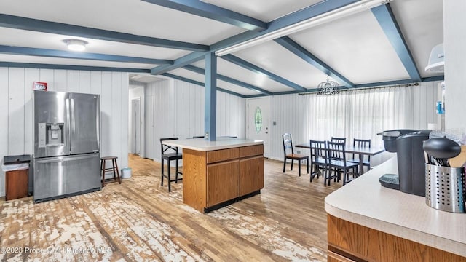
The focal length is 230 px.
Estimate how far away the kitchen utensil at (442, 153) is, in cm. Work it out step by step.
Endpoints: (423, 149), (461, 149)
True size ≈ 14.8 cm
Size in the image = 461 − 423 = 38 px
Depth = focal length × true size ÷ size in the image = 230 × 14.8 ÷ 38 = 89.6 cm
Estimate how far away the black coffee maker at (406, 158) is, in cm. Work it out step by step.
Endpoints: (405, 129), (405, 193)
True size ≈ 32.1 cm
Size in the image = 193 − 129 = 64 px
Depth = focal length × true size ÷ size in the image = 230 × 32.1 ÷ 64 = 115.4 cm
